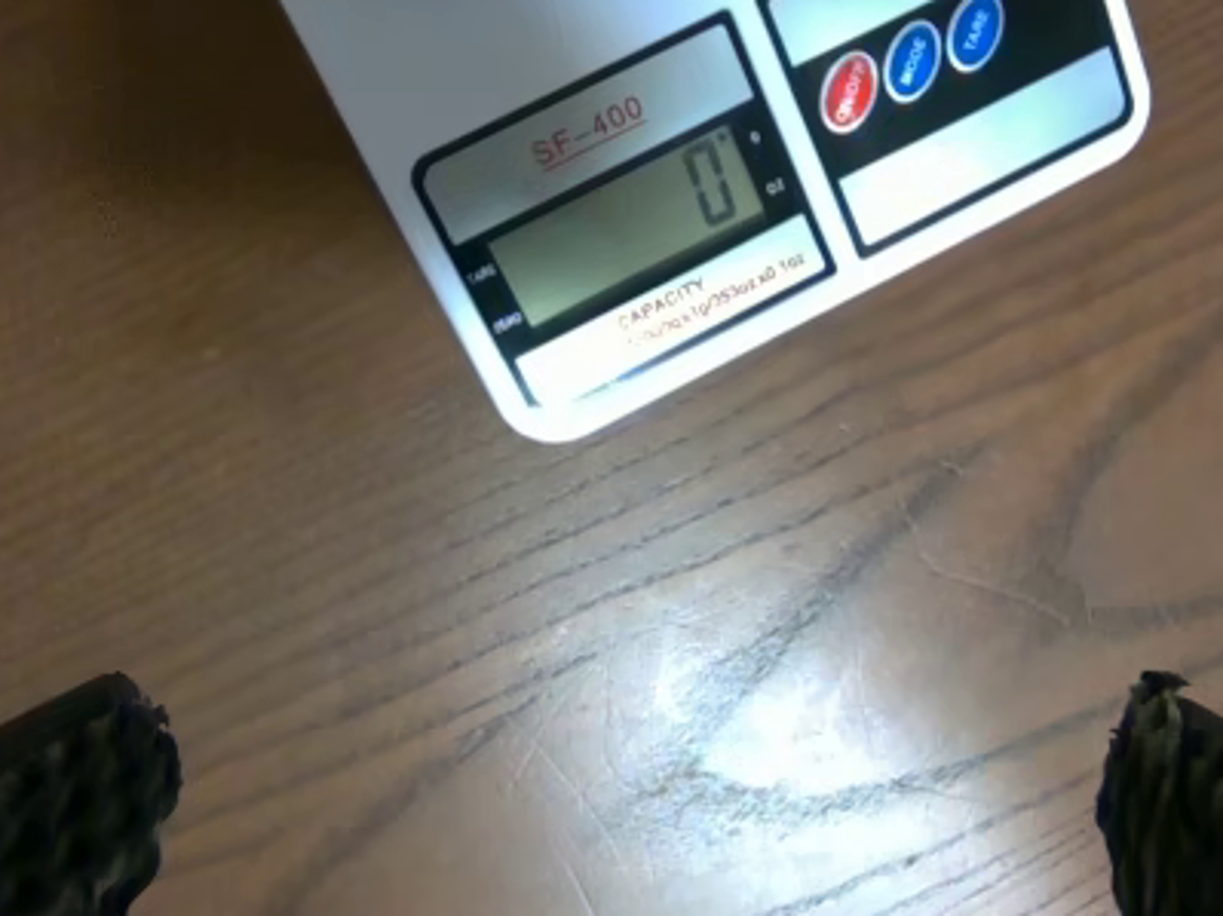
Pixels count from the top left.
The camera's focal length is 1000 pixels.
**How much jaw opening does the display @ (681, 197) require, in centimeters? Tell me briefly.**
About 1.8cm across.

